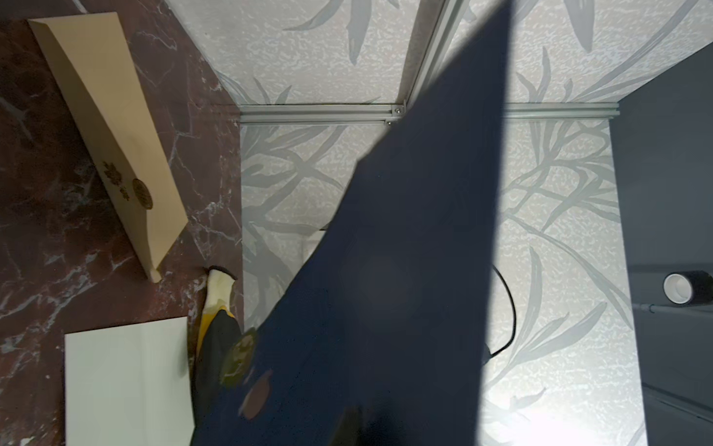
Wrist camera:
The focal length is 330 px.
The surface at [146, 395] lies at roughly 13.7 in from the camera.
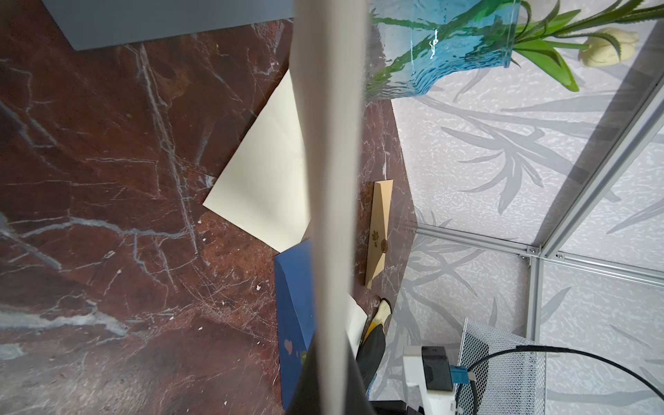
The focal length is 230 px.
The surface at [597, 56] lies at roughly 9.8 in from the camera.
